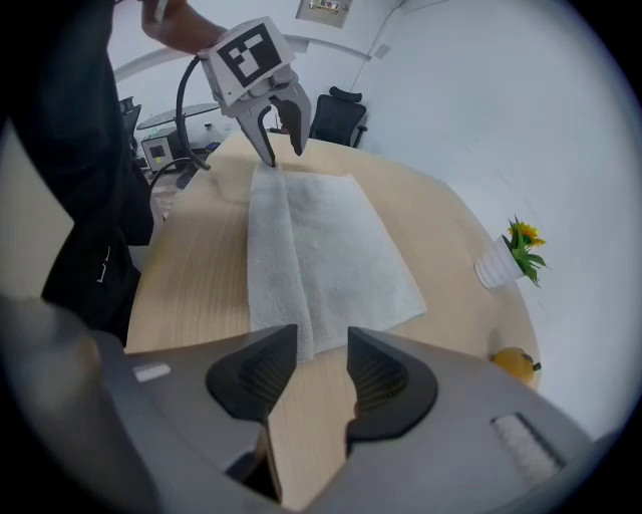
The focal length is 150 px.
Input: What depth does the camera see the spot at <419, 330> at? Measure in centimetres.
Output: The camera is 16.0 cm from the spot at <419, 330>.
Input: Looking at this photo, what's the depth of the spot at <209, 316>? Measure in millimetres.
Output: I'd estimate 117 mm.
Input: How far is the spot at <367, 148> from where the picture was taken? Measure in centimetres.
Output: Maybe 136.3 cm.
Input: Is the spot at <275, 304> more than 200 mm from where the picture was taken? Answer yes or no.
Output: no
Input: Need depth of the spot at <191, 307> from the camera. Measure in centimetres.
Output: Estimated at 11.6 cm.
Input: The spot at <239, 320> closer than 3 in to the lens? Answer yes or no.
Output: no
